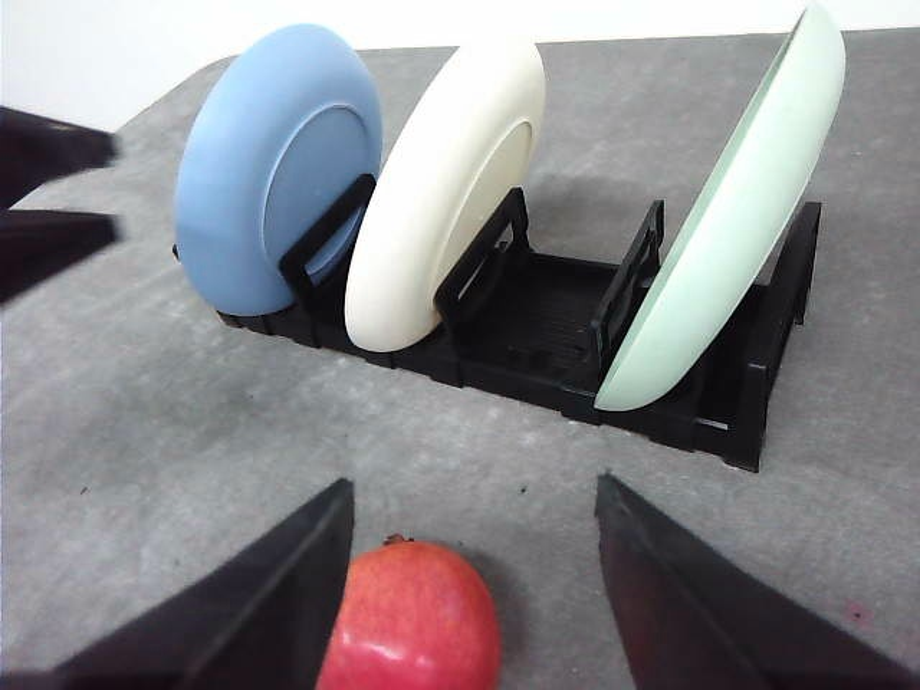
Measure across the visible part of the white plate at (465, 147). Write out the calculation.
Actual size ≈ 17.8 cm
Edge pixels: (358, 345), (524, 43)
Apparent size = √((524 − 358)² + (345 − 43)²) = 345 px
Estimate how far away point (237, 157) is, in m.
0.36
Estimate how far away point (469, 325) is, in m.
0.41
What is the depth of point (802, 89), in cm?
22.0
